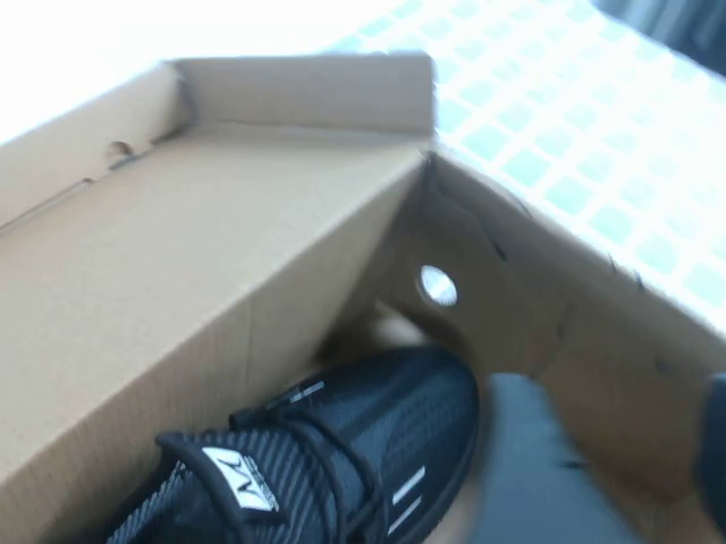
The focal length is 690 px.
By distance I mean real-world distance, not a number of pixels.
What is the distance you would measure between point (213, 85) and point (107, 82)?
0.06 m

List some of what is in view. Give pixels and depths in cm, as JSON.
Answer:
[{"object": "shoe", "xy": [342, 465], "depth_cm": 29.8}]

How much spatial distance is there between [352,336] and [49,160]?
8.19 inches

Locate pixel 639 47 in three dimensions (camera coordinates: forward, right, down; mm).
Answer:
(692, 279, -240)

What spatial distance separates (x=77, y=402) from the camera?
238 mm

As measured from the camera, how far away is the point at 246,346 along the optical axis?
1.000 feet

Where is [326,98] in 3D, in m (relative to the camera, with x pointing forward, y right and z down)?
(0.389, -0.018, -0.107)

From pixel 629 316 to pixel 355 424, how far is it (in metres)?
0.14

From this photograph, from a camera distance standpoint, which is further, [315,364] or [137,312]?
[315,364]

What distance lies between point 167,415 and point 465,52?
48.2 centimetres

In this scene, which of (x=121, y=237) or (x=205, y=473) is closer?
(x=205, y=473)

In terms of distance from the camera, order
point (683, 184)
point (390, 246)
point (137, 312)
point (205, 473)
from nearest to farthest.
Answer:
1. point (205, 473)
2. point (137, 312)
3. point (390, 246)
4. point (683, 184)

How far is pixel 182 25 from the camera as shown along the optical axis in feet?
1.49

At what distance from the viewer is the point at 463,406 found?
35.2 cm

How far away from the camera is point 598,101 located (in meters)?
0.62

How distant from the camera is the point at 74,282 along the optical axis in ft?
1.03

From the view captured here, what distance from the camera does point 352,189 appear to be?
326mm

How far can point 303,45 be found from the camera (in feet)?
1.91
